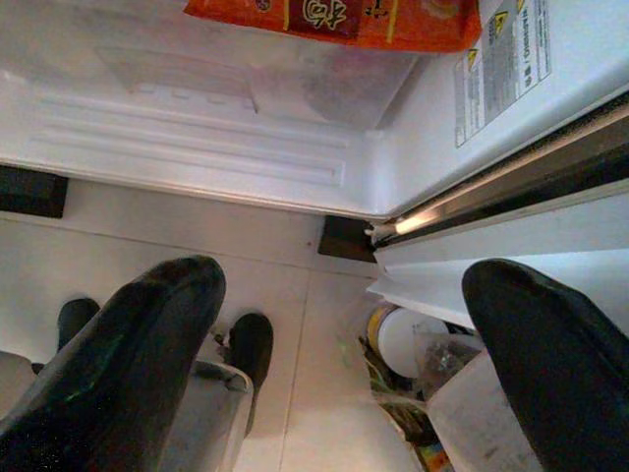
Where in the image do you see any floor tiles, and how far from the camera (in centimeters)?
(147, 246), 64.5cm

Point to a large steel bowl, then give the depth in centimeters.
I'd need a view that shows the large steel bowl, and this one doesn't.

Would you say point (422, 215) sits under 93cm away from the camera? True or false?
true

